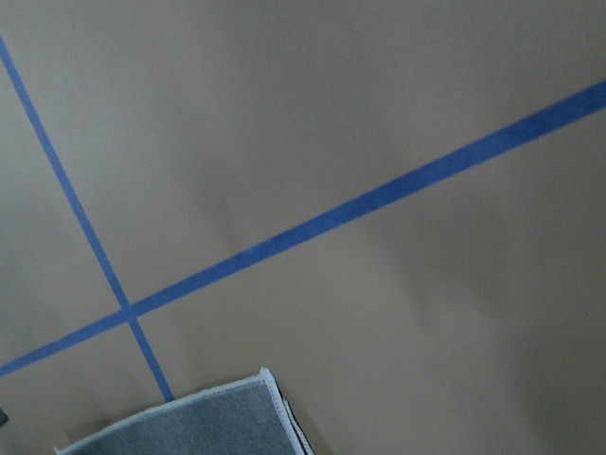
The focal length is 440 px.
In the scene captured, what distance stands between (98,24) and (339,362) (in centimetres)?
25.7

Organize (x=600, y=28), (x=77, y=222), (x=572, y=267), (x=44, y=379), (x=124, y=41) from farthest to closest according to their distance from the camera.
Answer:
(x=44, y=379)
(x=77, y=222)
(x=124, y=41)
(x=572, y=267)
(x=600, y=28)

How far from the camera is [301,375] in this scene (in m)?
0.263

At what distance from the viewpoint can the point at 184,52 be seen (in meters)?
0.253

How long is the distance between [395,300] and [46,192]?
0.273 m

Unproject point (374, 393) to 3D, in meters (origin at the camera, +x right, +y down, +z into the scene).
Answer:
(0.040, 0.094, 0.244)

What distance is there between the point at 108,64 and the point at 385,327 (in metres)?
0.236

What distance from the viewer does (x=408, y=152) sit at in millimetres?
208

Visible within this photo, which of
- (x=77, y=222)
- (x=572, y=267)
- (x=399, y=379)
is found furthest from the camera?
(x=77, y=222)

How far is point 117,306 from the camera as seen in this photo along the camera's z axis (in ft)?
1.059

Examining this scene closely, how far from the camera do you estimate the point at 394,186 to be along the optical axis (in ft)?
0.704

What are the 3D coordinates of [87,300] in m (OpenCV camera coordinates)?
(-0.167, 0.058, 0.337)

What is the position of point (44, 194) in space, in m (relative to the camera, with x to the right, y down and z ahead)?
(-0.198, -0.024, 0.335)

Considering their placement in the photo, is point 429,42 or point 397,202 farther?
point 397,202

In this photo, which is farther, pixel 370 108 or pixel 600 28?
pixel 370 108

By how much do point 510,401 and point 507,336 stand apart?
3.4 cm

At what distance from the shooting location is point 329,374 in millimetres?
254

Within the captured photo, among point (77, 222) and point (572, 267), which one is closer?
point (572, 267)

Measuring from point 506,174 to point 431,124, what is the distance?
40 millimetres

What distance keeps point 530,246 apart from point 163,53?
0.225m

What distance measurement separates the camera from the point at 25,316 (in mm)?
381

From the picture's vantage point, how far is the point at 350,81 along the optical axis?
21.4 cm

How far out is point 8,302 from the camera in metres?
0.389
